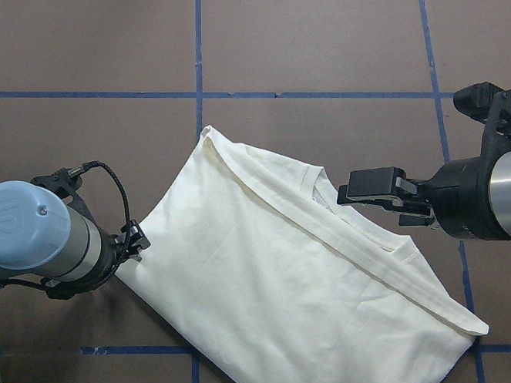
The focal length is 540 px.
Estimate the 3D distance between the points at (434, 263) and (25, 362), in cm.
60.4
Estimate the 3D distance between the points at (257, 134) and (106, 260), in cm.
35.7
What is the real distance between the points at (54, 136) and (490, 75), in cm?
73.5
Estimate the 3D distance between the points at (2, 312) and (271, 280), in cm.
38.8
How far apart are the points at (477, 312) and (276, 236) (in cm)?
30.6
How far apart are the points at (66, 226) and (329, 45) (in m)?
0.611
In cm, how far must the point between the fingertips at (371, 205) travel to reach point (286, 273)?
22.4
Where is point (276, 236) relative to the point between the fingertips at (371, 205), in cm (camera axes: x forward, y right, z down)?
19.9, -8.4, 6.4
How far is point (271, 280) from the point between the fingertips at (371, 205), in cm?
23.1
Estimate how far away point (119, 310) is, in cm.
77.5
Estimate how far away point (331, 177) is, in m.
0.847
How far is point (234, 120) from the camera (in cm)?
88.6
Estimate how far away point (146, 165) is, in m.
0.856
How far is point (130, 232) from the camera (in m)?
0.680
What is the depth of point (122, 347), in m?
0.759
